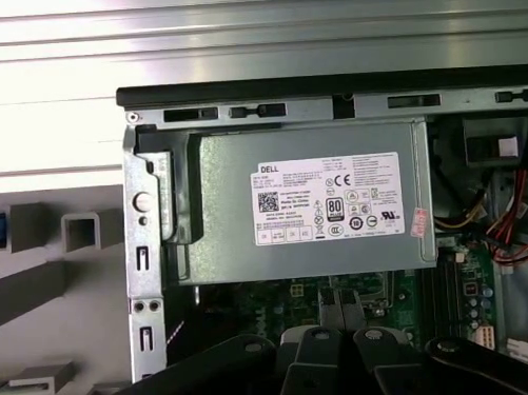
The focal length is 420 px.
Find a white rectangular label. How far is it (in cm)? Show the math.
Pixel: (327, 198)
Endpoints: (253, 205), (400, 192)
Span in pixels = √((400 − 253)² + (205 − 192)²) = 148 px
Real span ≈ 7.7 cm
Depth = focal length × real span ÷ span in pixels = 420 × 7.7 ÷ 148 = 21.9 cm
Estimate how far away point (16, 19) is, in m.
0.374
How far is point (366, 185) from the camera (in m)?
0.217
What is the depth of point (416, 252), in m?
0.216
